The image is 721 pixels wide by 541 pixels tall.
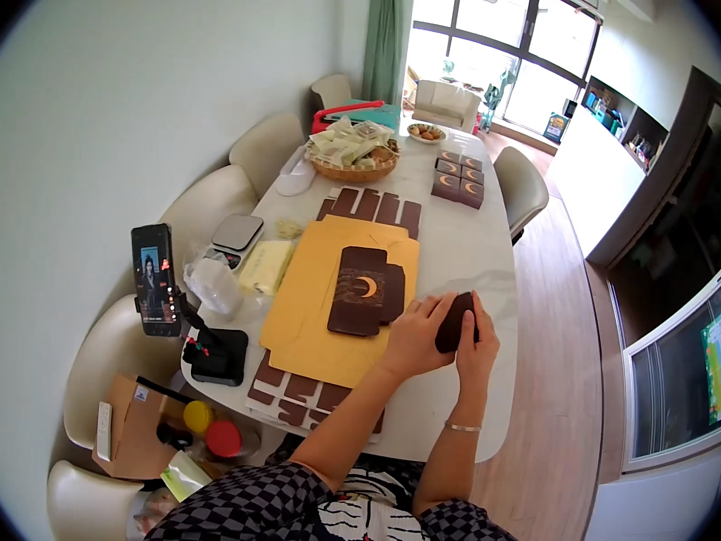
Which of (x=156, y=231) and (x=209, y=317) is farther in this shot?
(x=209, y=317)

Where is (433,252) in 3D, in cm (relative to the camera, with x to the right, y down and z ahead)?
(19.2, -4.9, 71.3)

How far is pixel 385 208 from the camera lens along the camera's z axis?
0.779m

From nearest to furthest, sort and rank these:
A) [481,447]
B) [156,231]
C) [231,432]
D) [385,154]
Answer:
[156,231]
[481,447]
[231,432]
[385,154]

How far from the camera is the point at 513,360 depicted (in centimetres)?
53.4

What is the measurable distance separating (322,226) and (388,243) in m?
0.177

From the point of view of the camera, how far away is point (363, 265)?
24.25 inches

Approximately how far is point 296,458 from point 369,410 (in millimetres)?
132

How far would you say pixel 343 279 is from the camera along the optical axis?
1.969 ft

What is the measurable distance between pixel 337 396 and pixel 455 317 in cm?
25.8

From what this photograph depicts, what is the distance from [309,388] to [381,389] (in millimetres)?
173

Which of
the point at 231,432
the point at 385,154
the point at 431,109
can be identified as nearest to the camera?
the point at 231,432

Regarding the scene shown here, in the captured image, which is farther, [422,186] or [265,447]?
[422,186]

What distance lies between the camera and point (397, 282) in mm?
601

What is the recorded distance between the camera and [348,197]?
800 mm

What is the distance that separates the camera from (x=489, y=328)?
1.250ft

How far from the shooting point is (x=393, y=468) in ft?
1.398

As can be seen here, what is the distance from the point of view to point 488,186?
924mm

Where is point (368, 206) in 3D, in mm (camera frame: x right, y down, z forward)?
(23, -181, 778)

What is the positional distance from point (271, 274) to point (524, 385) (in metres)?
1.360

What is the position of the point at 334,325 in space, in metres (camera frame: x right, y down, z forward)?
(-0.051, 0.108, 0.539)

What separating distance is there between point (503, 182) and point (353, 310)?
0.806 m

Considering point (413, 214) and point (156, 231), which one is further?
point (413, 214)
